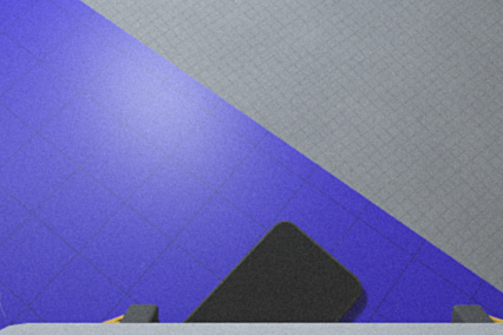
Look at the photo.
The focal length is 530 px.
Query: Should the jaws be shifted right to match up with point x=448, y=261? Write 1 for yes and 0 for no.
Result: 1
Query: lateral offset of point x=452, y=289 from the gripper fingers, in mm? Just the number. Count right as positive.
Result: 115
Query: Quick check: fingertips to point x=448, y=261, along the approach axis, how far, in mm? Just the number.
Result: 218
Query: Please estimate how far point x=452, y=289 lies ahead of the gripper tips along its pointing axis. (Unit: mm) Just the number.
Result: 207
